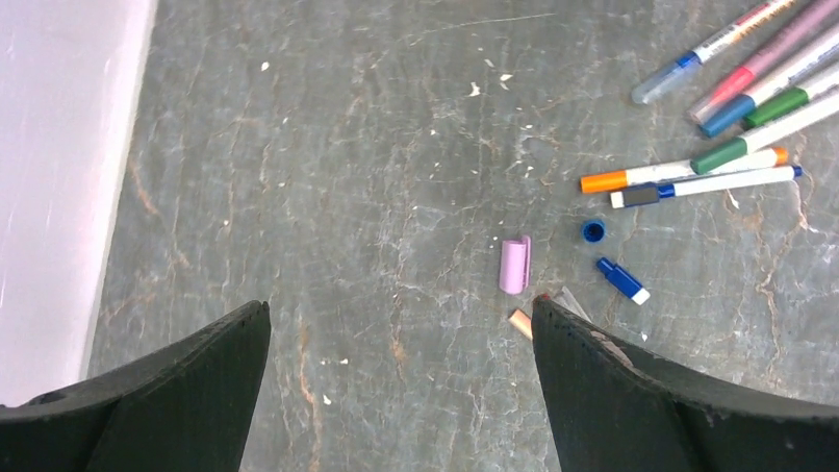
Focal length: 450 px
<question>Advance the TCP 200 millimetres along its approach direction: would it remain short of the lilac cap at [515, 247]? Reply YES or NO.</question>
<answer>NO.</answer>
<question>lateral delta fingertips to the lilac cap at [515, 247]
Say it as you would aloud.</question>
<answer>Eighty-six millimetres to the right.</answer>
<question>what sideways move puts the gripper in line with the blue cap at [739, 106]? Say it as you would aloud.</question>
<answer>Two hundred nineteen millimetres to the right.</answer>
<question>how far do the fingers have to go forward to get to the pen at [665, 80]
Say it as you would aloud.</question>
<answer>One hundred ninety-six millimetres.</answer>
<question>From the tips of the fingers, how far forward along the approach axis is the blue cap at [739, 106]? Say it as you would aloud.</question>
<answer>One hundred seventy-two millimetres.</answer>
